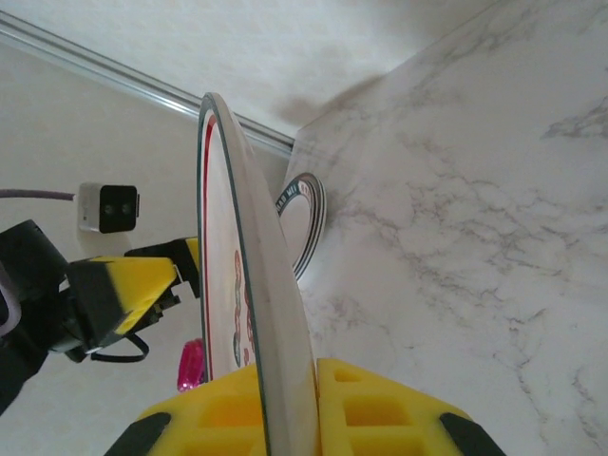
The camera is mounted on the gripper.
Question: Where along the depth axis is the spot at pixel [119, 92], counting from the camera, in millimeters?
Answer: 721 mm

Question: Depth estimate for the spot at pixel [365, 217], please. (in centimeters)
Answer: 47.9 cm

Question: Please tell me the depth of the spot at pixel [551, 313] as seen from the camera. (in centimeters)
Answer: 24.8 cm

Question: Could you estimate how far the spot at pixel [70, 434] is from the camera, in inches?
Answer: 25.9 in

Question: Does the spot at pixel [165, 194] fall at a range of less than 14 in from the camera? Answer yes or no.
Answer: no

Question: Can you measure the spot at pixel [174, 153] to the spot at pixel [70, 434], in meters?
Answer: 0.552 m

